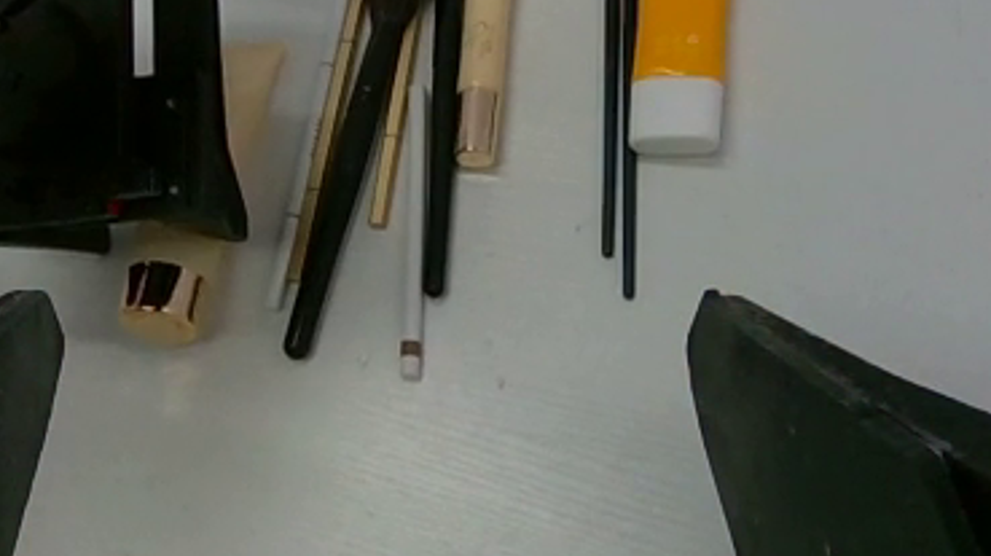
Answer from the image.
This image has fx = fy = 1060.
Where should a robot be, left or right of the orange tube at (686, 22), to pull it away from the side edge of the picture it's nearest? Left.
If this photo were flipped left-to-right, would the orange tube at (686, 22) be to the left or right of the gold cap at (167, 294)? Left.
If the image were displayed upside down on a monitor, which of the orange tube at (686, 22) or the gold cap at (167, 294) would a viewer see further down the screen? The orange tube.
